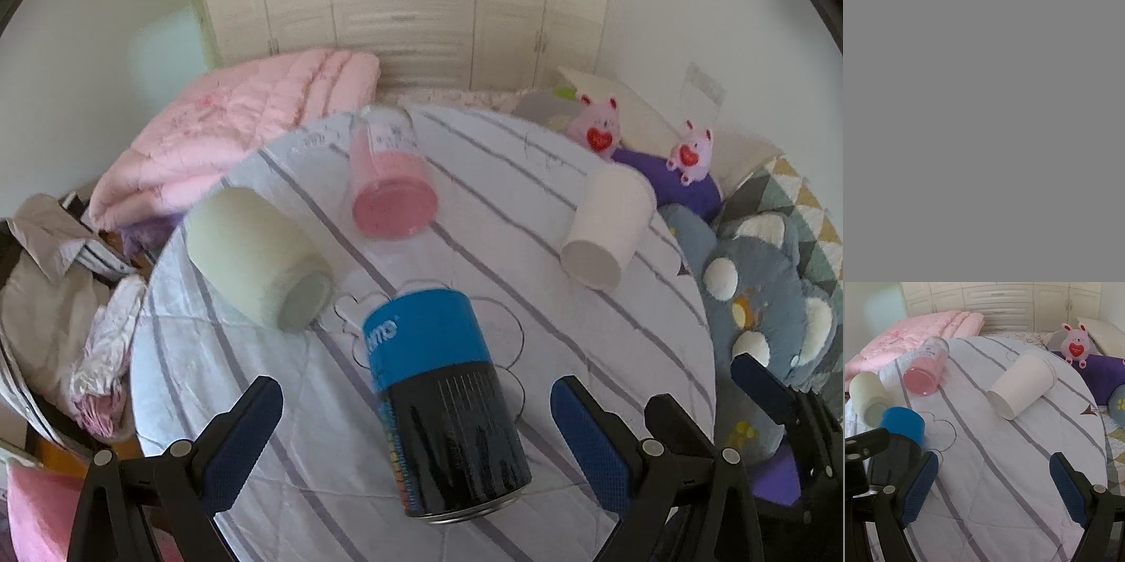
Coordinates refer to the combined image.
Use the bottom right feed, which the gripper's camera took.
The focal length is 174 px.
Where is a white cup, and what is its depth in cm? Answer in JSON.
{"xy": [1021, 383], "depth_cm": 22.1}
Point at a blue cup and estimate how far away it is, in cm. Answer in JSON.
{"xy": [902, 426], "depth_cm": 18.1}
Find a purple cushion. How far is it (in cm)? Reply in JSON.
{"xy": [1108, 377], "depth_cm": 56.4}
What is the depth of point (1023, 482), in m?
0.177
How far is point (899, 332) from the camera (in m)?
1.148
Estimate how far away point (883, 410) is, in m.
0.248
